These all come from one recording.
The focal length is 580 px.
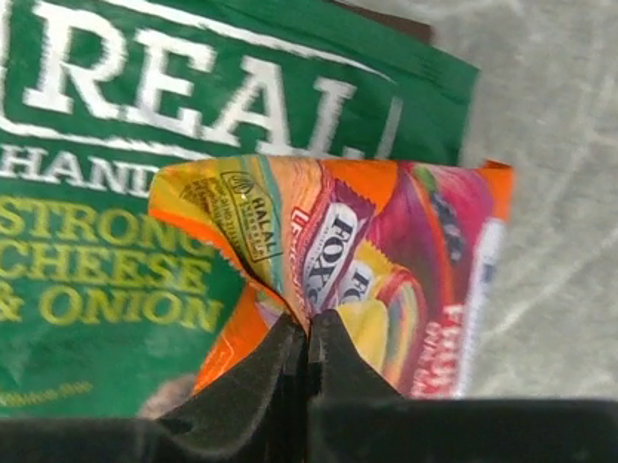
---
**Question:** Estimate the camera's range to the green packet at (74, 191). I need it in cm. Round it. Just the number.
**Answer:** 19

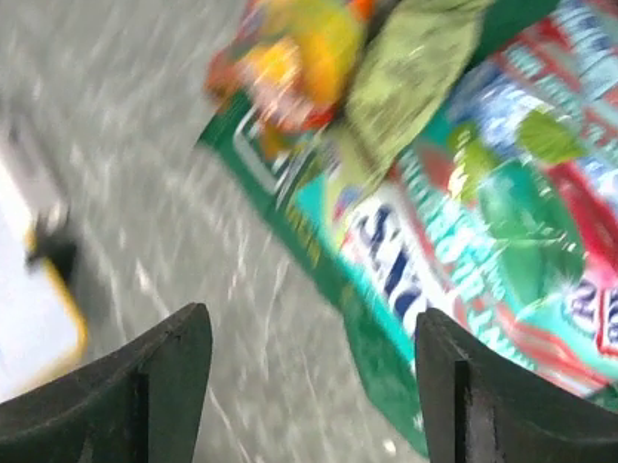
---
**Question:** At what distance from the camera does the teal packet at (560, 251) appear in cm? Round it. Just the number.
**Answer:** 18

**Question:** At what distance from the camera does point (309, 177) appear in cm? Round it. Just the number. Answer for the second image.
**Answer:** 28

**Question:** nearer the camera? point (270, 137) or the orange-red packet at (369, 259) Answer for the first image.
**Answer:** orange-red packet at (369, 259)

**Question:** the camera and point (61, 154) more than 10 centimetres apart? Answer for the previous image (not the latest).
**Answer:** yes

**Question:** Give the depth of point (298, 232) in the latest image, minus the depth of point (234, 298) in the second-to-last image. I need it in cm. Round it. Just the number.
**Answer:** 11

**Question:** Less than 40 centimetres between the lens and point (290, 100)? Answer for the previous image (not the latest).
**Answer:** yes

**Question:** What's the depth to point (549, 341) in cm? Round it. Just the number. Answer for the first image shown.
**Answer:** 35

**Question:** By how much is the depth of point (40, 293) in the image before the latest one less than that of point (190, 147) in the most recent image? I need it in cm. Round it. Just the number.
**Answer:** 22

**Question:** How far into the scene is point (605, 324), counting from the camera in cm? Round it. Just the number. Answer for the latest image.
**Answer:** 18

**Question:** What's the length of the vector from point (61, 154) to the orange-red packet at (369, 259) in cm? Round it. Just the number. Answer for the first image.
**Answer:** 11

